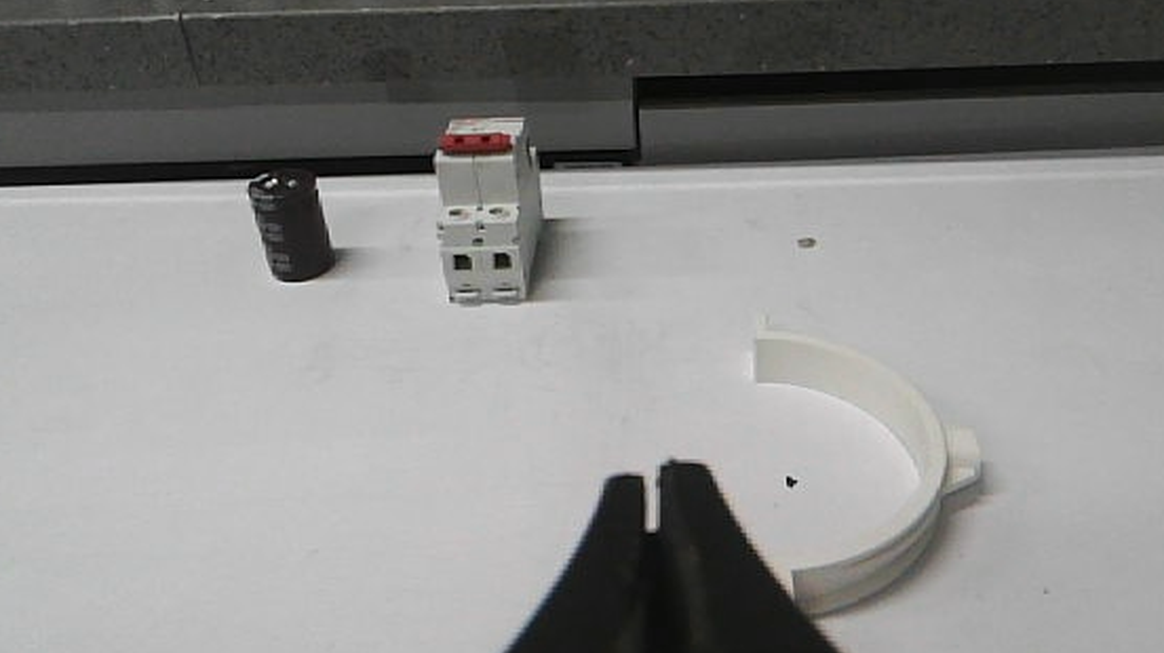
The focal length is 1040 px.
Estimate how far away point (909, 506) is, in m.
0.325
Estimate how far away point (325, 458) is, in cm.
38.6
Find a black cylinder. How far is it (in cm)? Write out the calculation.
Position in the image: (283, 194)
Edges: (277, 169), (304, 279)
Span in pixels = √((304 − 277)² + (279 − 169)²) = 113 px
Actual span ≈ 5.3 cm
Depth = focal length × actual span / span in pixels = 1040 × 5.3 / 113 = 48.8 cm
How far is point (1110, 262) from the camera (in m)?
0.478
